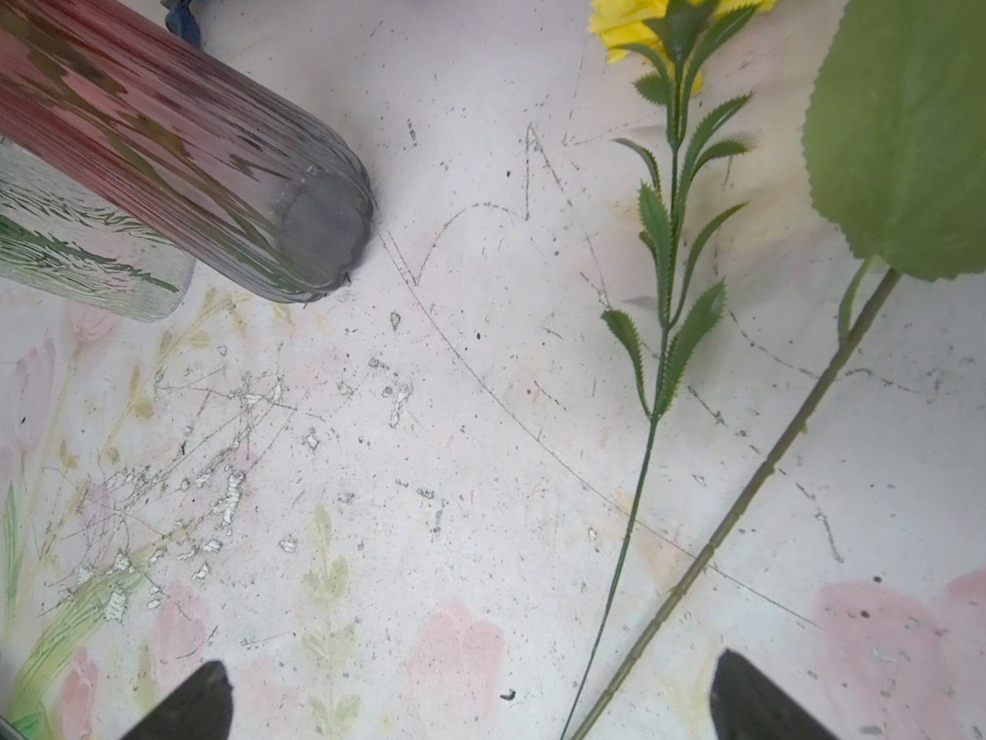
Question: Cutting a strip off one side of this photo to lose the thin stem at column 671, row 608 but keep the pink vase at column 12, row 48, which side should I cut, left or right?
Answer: right

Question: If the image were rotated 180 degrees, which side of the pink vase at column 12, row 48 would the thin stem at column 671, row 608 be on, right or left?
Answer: left

